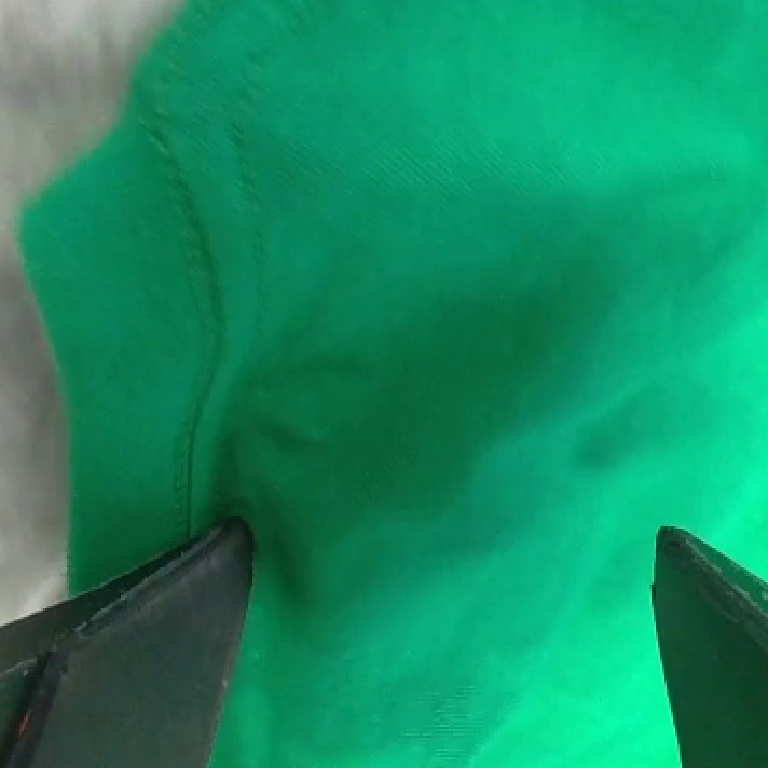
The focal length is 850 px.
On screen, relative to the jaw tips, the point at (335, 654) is lower.
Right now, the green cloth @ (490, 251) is 5.1 centimeters from the gripper tips.
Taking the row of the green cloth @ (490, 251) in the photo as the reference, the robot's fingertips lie below it.
